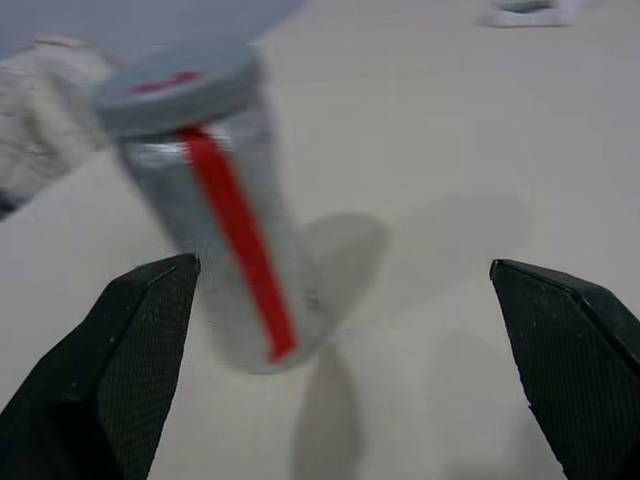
Between the spot at column 515, row 338 and the jar @ column 224, row 217, which is nearer the lens?
The spot at column 515, row 338
Is it the spot at column 232, row 304 or the spot at column 617, row 346 that's farther from the camera?
The spot at column 232, row 304
For the spot at column 256, row 236 and the spot at column 587, row 460, how much farther from the camera is the first, in inches? No need to be exact.
3 inches
